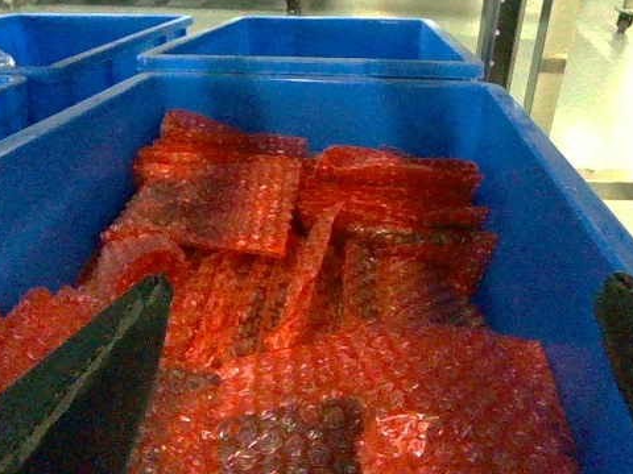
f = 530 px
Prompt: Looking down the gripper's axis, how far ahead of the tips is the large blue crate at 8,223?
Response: The large blue crate at 8,223: 0.174 m.

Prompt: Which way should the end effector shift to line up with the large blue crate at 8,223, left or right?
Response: Looks like left.

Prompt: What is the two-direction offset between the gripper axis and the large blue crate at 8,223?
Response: Move 0.203 m to the left and 0.114 m down.

